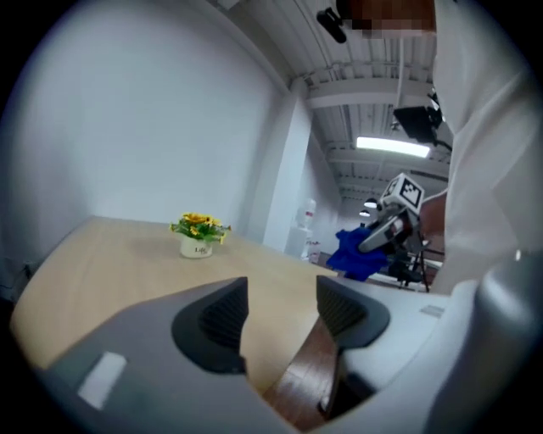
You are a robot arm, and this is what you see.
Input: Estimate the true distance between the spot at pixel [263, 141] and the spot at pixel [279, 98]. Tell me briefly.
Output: They're about 70cm apart.
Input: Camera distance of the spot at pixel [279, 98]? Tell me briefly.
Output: Maybe 127cm.
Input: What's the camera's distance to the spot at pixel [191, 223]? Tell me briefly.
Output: I'd estimate 41cm.
